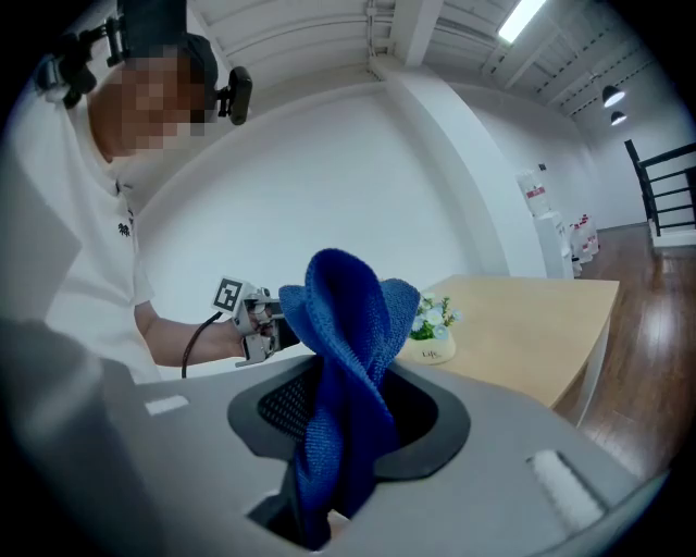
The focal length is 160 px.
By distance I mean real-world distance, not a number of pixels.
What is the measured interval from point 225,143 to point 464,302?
214.9cm

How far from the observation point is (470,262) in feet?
3.65

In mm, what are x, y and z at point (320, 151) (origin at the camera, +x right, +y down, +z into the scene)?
(-225, -945, 1071)

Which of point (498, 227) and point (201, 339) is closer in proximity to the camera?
point (201, 339)

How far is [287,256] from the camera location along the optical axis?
1062 millimetres

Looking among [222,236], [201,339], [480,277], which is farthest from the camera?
[222,236]

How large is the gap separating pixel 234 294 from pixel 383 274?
3.091 feet

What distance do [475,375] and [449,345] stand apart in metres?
0.11

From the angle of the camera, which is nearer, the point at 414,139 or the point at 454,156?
the point at 454,156

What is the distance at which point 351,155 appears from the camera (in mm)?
1080

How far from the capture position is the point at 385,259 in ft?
3.56

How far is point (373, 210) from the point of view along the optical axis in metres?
1.08

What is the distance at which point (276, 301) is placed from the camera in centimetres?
25.0

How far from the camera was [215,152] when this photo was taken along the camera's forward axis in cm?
103.2

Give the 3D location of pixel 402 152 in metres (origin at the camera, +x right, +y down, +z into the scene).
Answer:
(0.424, -0.975, 1.095)

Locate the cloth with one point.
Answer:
(349, 349)

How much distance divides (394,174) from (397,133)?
445 mm

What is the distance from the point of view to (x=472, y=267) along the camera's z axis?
1113 mm
